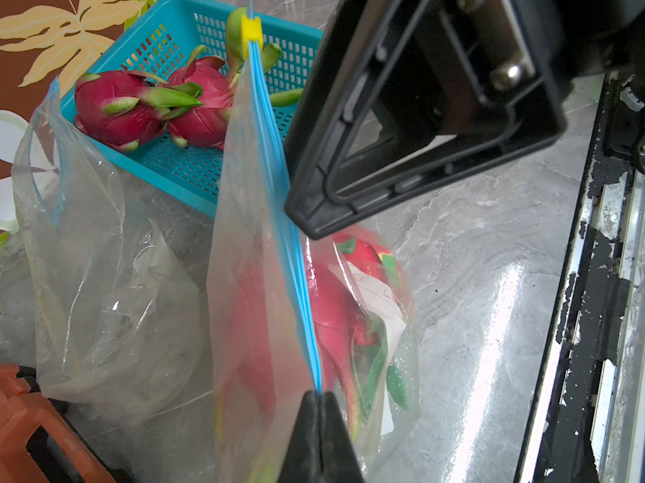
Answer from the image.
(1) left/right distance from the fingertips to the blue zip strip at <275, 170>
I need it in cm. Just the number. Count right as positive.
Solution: -1.7
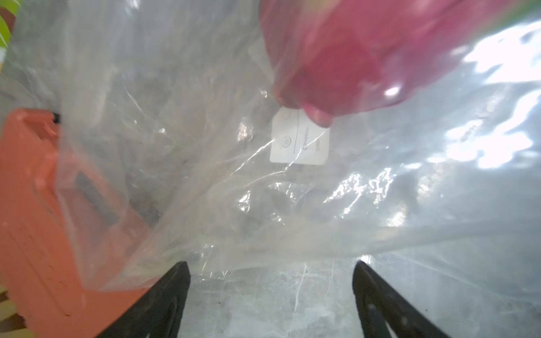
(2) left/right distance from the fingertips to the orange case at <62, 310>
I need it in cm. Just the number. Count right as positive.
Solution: -22.5
